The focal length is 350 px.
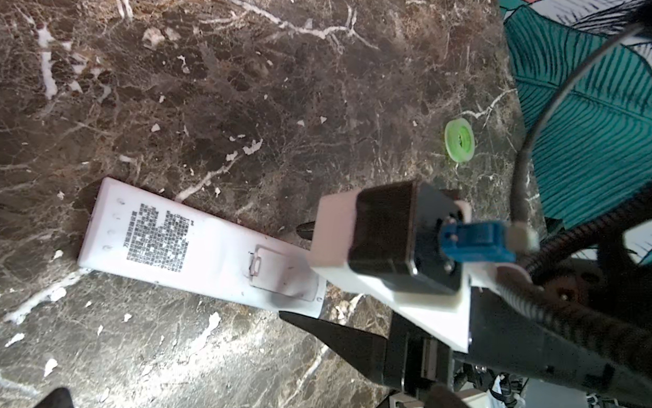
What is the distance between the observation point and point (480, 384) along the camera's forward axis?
0.475 meters

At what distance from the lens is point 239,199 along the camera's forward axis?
262 mm

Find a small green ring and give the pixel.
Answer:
[461, 141]

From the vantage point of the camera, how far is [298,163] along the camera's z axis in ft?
1.010

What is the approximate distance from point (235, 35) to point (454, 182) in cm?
33.4

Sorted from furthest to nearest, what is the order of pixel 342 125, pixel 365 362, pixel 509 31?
pixel 509 31 > pixel 342 125 > pixel 365 362

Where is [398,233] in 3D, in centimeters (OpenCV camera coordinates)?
(2.3, 0.9, 13.1)

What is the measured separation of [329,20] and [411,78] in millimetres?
135

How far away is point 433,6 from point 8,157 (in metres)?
0.504

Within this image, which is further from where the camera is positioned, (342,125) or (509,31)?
(509,31)

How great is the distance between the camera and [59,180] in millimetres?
175

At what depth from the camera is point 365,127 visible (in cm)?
37.8

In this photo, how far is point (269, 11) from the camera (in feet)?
0.978

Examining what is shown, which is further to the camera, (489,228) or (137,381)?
(137,381)

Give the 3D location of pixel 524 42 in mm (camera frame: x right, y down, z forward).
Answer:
(329, -262, 707)

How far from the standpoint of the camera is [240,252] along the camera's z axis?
236 millimetres

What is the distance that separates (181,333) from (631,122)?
0.724 meters

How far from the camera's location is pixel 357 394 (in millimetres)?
337
